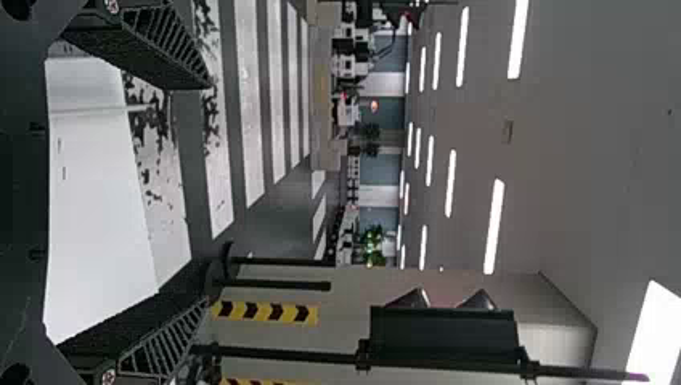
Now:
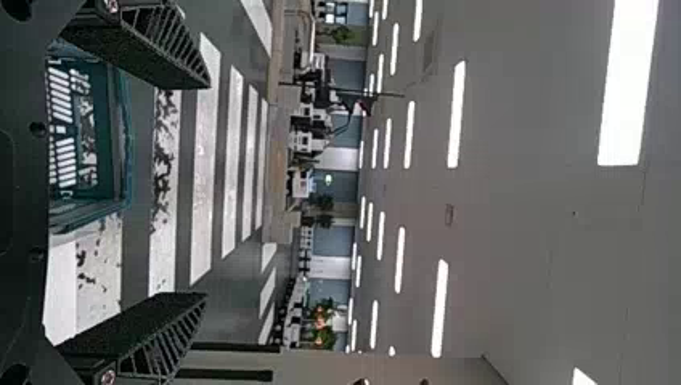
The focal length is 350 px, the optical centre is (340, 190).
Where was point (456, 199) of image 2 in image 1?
[517, 113]
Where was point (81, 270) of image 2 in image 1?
[147, 187]
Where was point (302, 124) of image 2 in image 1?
[344, 46]
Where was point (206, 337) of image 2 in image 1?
[265, 254]
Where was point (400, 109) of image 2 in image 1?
[452, 19]
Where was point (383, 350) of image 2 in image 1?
[434, 268]
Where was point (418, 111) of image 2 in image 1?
[473, 17]
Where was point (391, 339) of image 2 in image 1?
[441, 260]
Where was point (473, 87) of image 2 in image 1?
out of view
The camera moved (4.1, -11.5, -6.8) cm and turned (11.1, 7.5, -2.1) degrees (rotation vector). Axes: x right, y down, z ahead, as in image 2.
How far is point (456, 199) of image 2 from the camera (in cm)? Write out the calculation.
Match in image 1: (517, 113)
Lens distortion: small
Without the rotation = (517, 113) rotated by (-11.1, -7.5, 2.1) degrees = (461, 190)
Disparity in y = 190 − 199 = -9 px, too small to triangulate
Depth ≈ 405.0 cm
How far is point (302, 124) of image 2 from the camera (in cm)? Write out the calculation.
Match in image 1: (344, 46)
Lens distortion: small
Without the rotation = (344, 46) rotated by (-11.1, -7.5, 2.1) degrees = (303, 119)
Disparity in y = 119 − 124 = -5 px, too small to triangulate
Depth ≈ 920.5 cm
